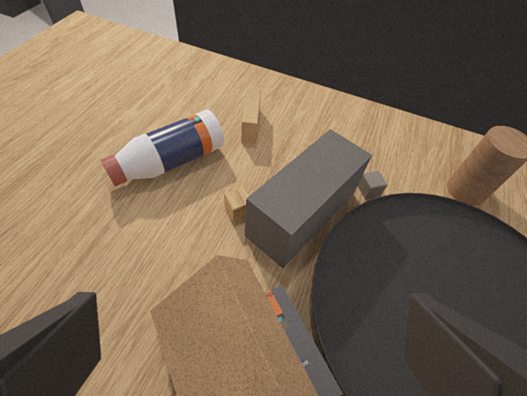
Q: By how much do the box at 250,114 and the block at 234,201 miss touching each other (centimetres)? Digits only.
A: 8.3
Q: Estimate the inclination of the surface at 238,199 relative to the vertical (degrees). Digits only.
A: 90
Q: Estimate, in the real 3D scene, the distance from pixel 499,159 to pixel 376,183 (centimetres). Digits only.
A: 11.3
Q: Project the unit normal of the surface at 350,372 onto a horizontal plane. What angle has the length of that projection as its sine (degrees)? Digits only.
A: 17
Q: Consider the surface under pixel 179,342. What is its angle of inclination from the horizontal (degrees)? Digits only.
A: 39
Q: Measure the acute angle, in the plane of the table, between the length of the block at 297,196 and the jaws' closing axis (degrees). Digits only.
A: 47
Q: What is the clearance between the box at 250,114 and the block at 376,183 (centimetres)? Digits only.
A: 12.9
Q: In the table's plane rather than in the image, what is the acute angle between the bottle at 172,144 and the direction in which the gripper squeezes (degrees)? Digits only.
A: 36
